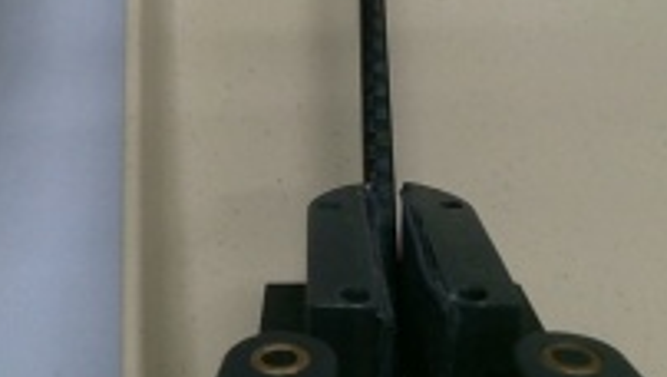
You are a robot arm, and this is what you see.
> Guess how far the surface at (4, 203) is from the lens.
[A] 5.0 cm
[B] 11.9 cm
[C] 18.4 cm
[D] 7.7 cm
[B] 11.9 cm
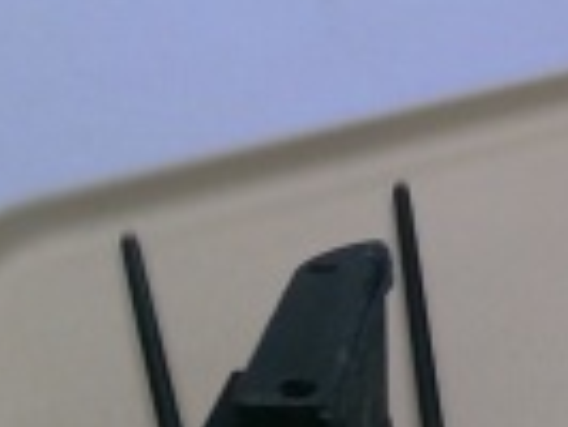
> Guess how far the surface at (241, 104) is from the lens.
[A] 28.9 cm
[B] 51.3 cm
[A] 28.9 cm
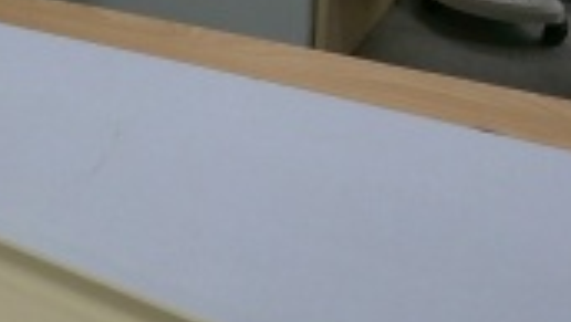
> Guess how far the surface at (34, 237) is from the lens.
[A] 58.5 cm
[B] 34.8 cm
[B] 34.8 cm
